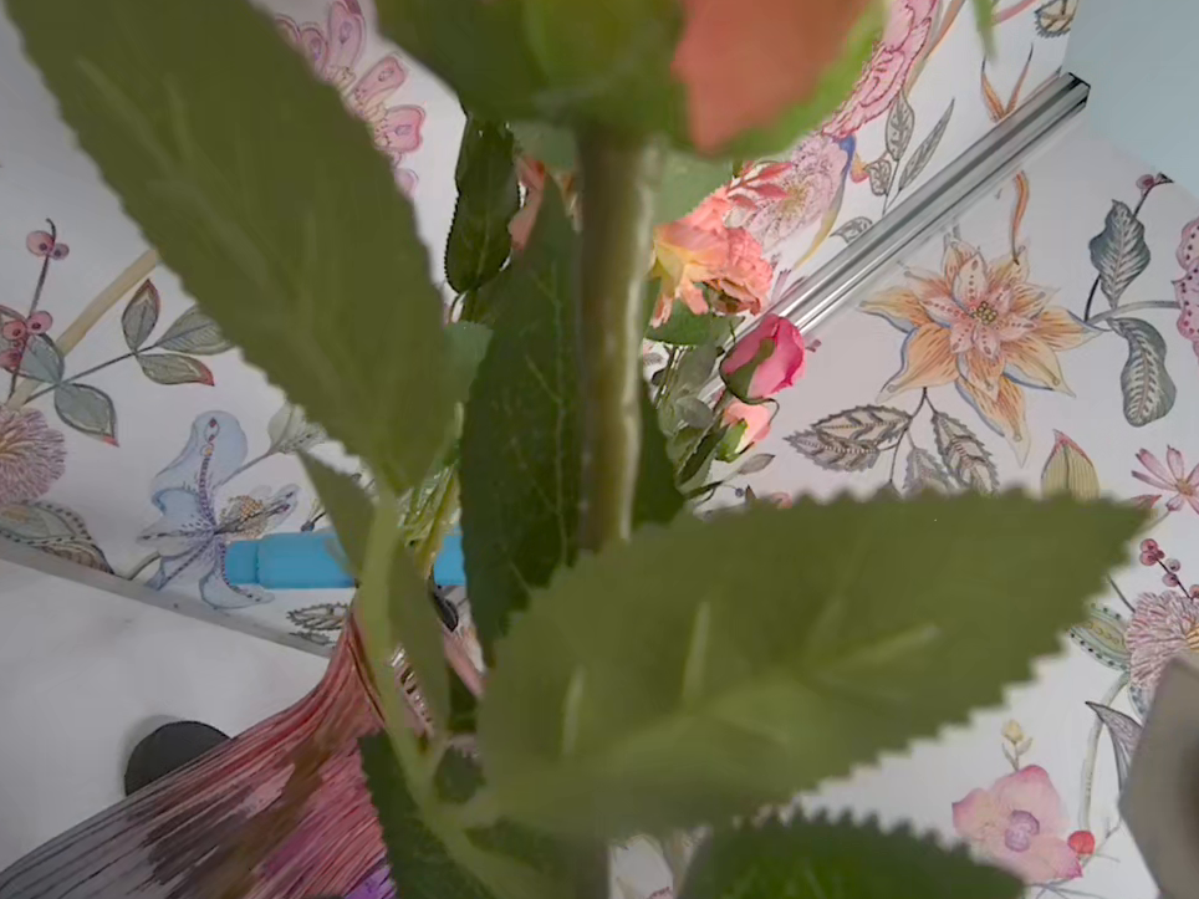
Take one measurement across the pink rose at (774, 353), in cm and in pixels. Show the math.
Physical span ≈ 5.9 cm
Edge pixels: (729, 391), (799, 333)
Span in the image = sqrt((799 - 729)^2 + (391 - 333)^2) = 91 px
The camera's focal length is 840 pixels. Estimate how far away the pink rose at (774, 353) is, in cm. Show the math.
Depth = focal length * physical span / span in the image = 840 * 5.9 / 91 = 54.5 cm
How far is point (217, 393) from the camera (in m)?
0.550
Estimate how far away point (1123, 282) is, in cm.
82.1
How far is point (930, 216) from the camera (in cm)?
88.7
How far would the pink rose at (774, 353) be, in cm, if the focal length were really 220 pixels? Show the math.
Depth = focal length * physical span / span in the image = 220 * 5.9 / 91 = 14.3 cm
